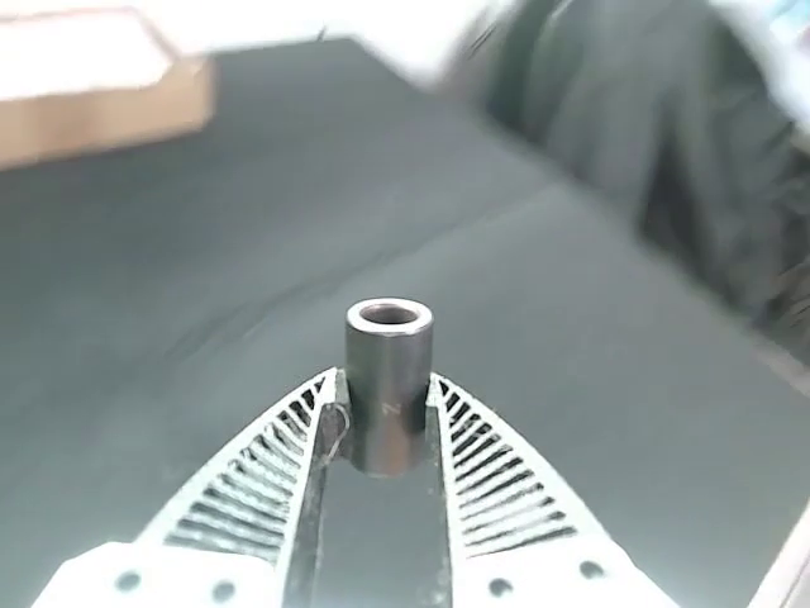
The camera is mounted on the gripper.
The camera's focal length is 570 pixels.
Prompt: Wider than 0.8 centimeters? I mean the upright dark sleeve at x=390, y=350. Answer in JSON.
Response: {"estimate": true}

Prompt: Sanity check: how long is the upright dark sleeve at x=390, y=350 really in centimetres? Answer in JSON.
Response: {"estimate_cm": 4.1}

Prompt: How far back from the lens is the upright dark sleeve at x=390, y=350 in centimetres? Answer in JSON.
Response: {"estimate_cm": 12.2}

